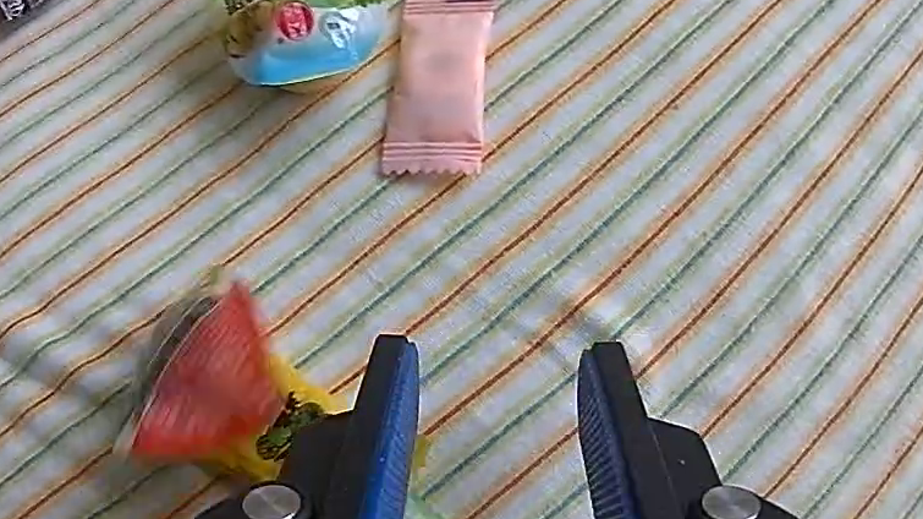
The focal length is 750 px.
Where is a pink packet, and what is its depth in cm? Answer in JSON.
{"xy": [438, 82], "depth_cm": 18.0}
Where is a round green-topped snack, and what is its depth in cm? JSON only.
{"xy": [301, 21], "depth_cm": 16.7}
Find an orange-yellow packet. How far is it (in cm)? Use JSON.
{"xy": [215, 388], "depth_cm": 13.5}
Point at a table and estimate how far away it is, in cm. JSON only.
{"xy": [912, 131], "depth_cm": 17.2}
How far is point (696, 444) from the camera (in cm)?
8.9
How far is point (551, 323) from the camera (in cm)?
15.4
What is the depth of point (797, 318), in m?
0.153
